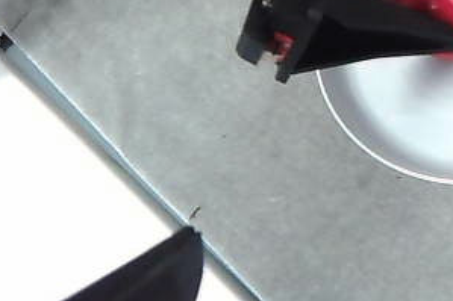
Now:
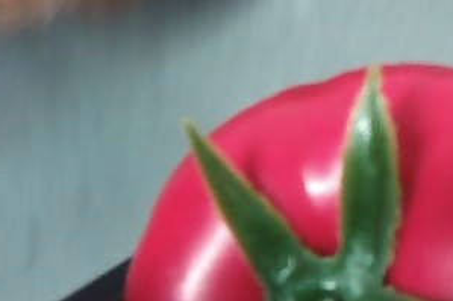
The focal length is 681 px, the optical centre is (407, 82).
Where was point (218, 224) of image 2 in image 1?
moved
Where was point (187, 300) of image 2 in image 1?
moved
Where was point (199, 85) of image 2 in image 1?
out of view
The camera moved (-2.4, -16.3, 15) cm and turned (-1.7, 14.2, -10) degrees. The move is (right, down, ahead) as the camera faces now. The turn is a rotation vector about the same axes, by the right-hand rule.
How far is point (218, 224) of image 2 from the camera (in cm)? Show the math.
Same point in image 1: it moved, so can't triangulate
Depth ~ 8.8 cm
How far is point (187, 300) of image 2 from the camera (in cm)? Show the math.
Same point in image 1: it moved, so can't triangulate
Depth ~ 8.6 cm
